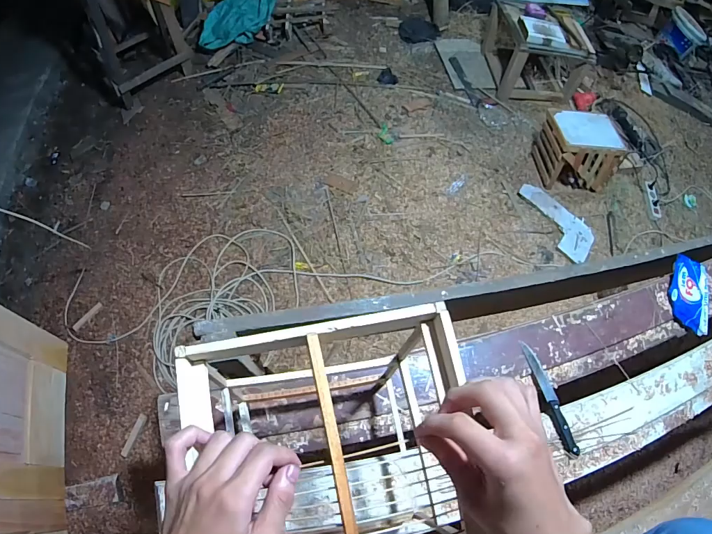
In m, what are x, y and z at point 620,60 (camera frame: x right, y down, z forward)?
(1.426, -1.048, 1.731)

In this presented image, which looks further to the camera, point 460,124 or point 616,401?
point 460,124

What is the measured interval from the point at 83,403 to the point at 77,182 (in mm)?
988

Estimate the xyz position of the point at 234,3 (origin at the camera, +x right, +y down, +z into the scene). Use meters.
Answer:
(-0.543, -1.286, 1.729)

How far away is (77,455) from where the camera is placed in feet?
3.357

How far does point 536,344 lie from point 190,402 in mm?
592

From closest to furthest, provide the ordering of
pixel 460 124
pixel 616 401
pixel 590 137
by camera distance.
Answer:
pixel 616 401 < pixel 590 137 < pixel 460 124

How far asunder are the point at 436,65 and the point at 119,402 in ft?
6.251

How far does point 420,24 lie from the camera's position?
6.321 feet

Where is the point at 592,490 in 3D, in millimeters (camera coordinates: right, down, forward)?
(665, 592, 916)

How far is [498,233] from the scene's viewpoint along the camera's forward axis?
144.0 cm

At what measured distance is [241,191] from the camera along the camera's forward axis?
58.37 inches

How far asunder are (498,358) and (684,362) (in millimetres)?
472

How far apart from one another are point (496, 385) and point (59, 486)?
51.85 inches

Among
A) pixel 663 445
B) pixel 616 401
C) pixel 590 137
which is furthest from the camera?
pixel 590 137

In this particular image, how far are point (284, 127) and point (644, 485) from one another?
1.780 metres

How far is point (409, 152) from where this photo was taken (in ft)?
5.238

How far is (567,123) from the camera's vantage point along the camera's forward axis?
1358 millimetres

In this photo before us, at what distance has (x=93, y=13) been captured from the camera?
1.359 meters

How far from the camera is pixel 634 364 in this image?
120.6 cm

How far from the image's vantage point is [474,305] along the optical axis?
0.774 metres

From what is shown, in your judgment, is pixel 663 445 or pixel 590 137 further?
pixel 590 137
